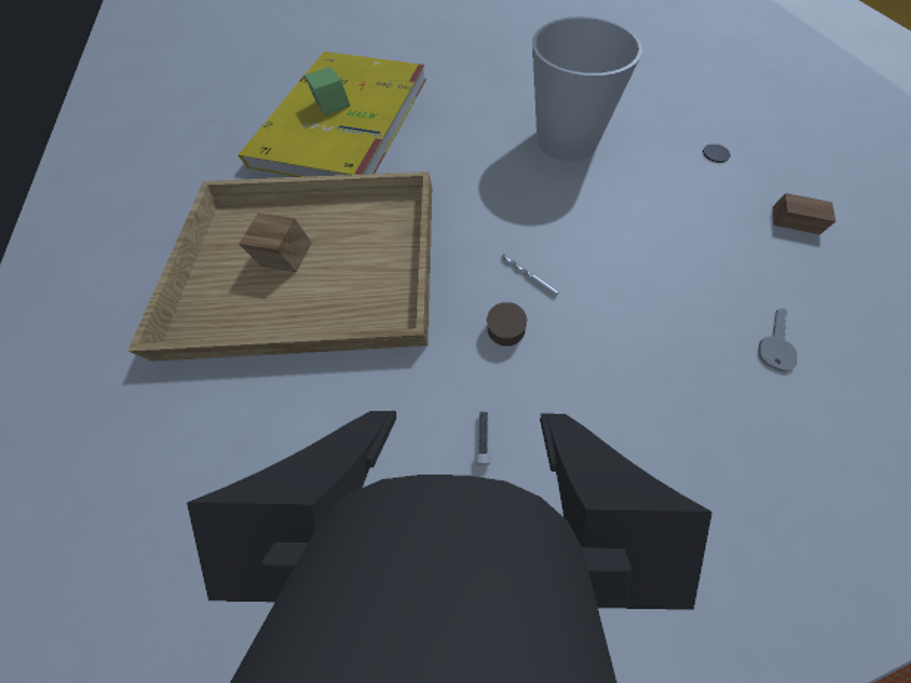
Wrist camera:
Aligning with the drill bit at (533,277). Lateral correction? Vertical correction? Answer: Right: 4.1 cm / up: 3.2 cm.
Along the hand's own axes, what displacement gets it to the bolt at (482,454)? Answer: Right: 0.4 cm / down: 6.1 cm / forward: 5.7 cm.
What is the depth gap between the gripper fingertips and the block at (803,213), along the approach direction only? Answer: ~17.9 cm.
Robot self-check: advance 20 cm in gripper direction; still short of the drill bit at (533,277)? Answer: No.
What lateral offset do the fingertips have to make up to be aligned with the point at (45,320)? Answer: Left: 33.2 cm.
